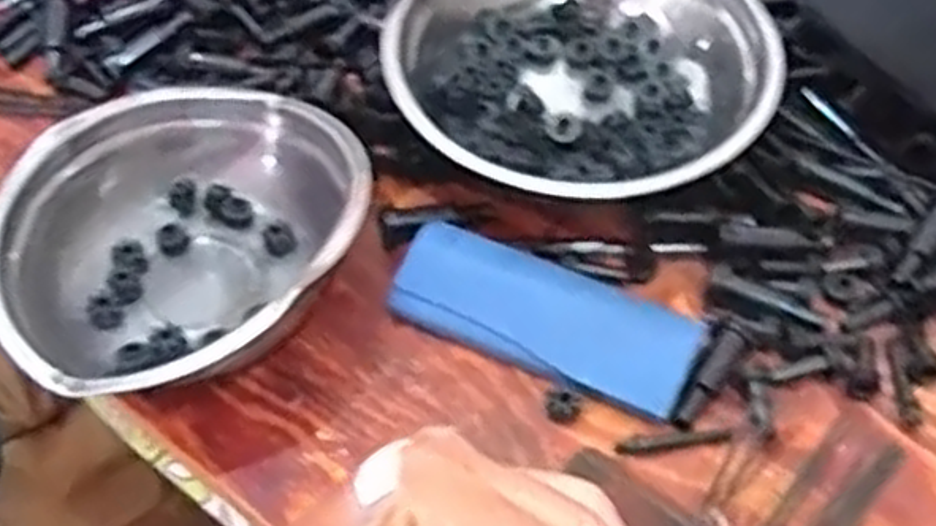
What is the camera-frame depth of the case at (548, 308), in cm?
60.4
